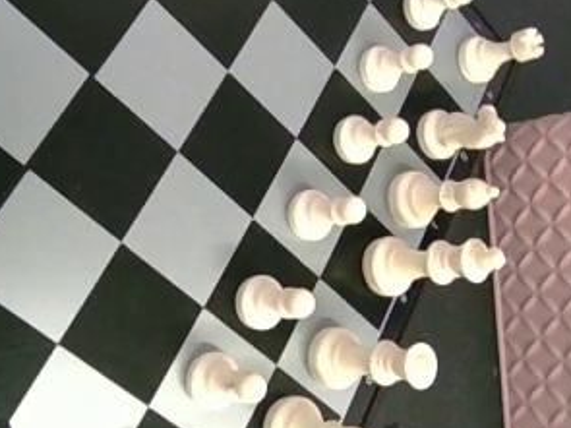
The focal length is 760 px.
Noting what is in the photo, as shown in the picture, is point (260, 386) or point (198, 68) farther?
point (198, 68)

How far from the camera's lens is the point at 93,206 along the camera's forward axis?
19.5 cm

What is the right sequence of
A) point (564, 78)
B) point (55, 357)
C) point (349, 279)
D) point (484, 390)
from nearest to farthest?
point (55, 357) → point (349, 279) → point (484, 390) → point (564, 78)

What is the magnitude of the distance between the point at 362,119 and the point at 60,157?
4.13 inches

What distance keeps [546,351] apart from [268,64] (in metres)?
0.165

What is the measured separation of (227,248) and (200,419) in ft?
0.160

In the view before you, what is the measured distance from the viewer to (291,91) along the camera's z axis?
0.795 feet

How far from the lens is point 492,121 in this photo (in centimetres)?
26.1

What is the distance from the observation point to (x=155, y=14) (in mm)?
212

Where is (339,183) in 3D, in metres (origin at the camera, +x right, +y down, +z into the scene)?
(0.017, -0.010, 0.252)

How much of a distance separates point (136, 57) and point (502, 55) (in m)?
0.149

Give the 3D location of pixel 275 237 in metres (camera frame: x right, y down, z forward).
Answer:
(-0.004, 0.007, 0.233)

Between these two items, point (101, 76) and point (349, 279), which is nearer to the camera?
point (101, 76)

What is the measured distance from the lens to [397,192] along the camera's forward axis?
262mm

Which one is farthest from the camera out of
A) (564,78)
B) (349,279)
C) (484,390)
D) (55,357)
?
(564,78)

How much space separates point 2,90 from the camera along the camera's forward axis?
182 millimetres

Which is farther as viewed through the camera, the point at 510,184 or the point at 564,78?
the point at 564,78

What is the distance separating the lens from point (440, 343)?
0.995ft

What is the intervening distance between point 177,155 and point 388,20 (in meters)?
0.105

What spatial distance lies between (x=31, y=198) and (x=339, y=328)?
0.342 feet

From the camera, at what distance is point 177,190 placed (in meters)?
0.212

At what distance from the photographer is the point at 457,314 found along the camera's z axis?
31.1 centimetres

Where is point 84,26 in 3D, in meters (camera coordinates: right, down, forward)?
(-0.054, -0.050, 0.197)
